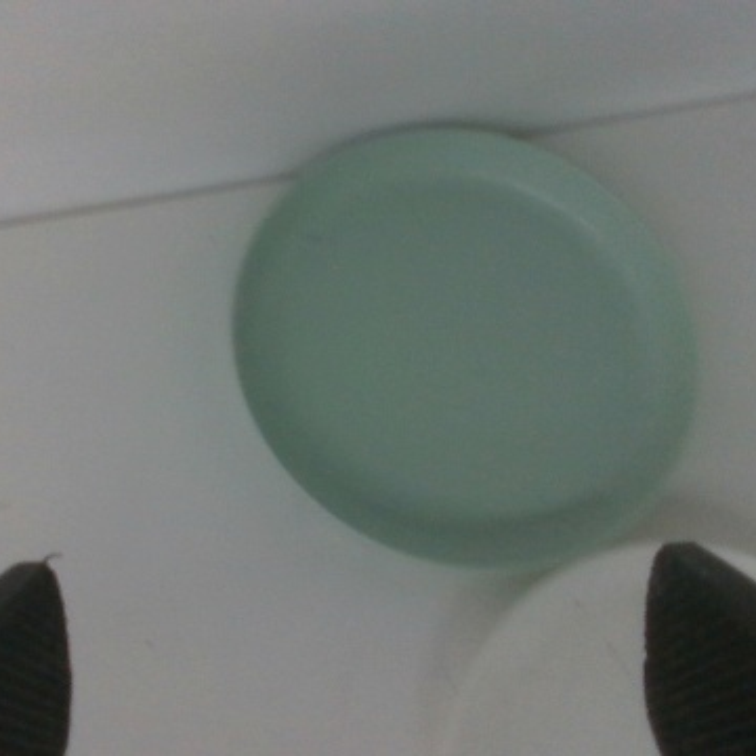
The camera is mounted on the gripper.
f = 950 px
**Question:** Please report the left/right offset of the green bowl located at column 463, row 341 from the gripper. I need it in meters. Return JSON. Count right as positive.
**Answer:** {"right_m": 0.056}

**Question:** What is the remaining forward travel for the fingers to reach the green bowl located at column 463, row 341 (meters)? Return JSON.
**Answer:** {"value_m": 0.297}

